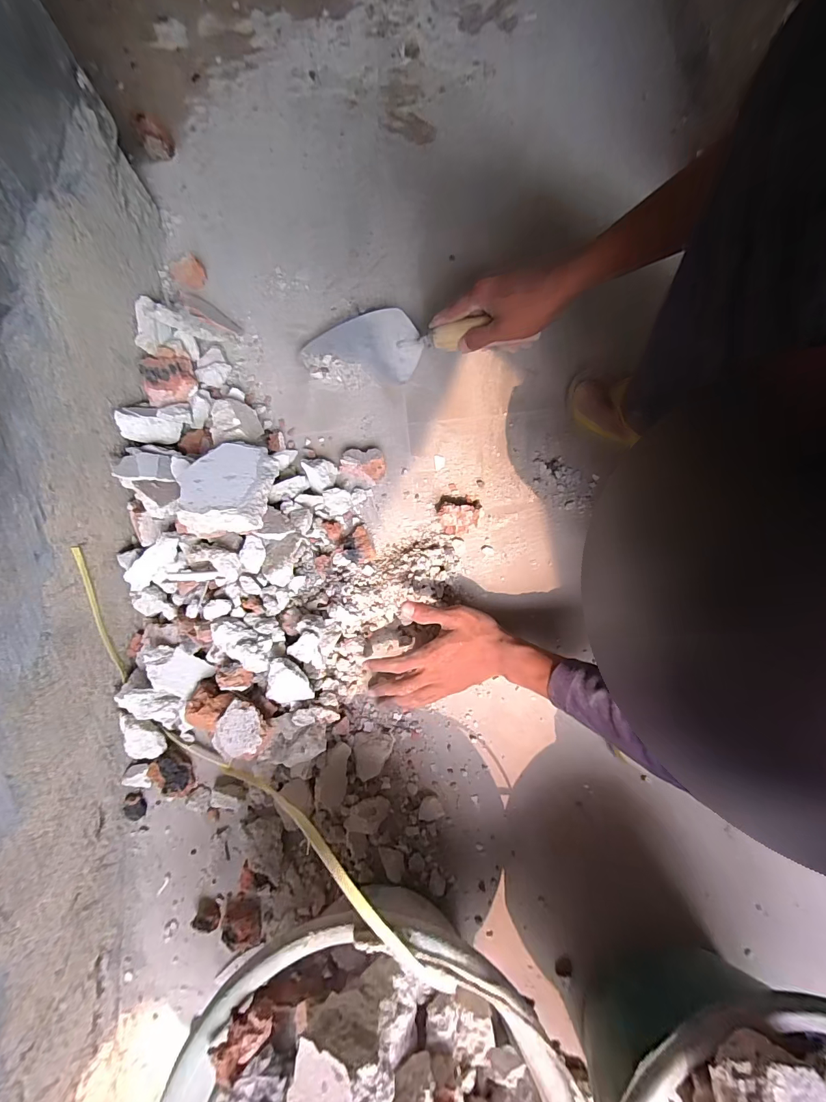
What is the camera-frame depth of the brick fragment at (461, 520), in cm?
49.3
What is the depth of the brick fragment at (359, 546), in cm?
49.0
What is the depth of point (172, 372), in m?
0.508
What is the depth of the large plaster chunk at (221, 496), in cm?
42.4
